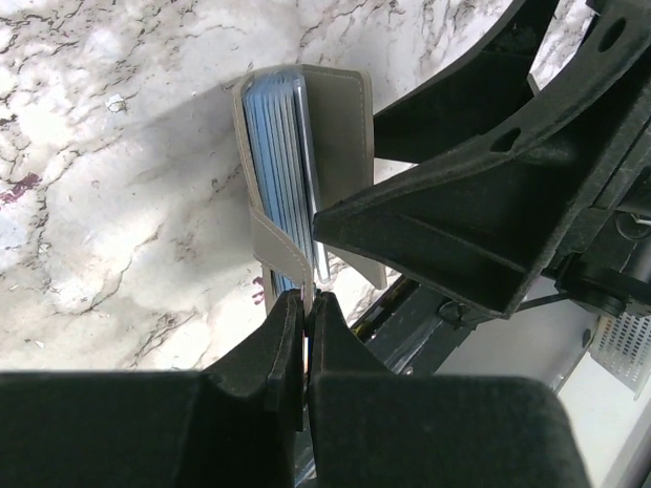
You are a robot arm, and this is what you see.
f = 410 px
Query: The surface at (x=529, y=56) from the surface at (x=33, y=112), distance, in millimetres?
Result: About 207 millimetres apart.
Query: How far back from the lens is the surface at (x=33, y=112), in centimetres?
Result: Somewhere near 15.4 centimetres.
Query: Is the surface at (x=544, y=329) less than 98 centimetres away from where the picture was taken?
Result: Yes
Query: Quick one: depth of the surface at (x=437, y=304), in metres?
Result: The surface at (x=437, y=304) sits about 0.396 metres away.
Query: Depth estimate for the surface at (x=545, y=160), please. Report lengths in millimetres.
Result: The surface at (x=545, y=160) sits about 119 millimetres away.
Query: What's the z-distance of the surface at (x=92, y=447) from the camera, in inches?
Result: That's 1.2 inches.
